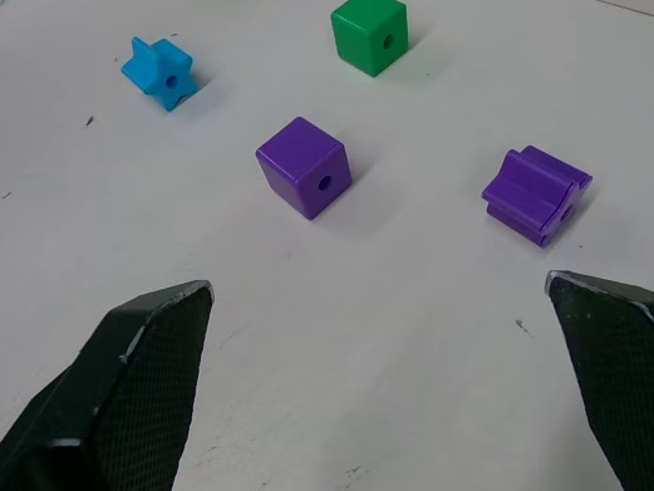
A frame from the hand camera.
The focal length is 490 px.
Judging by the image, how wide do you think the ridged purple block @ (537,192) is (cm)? 3.2 cm.
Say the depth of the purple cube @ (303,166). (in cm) 20.2 cm.
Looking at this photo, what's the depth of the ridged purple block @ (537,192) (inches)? 7.3 in.
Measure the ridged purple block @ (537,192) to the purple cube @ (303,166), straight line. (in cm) 9.2 cm.
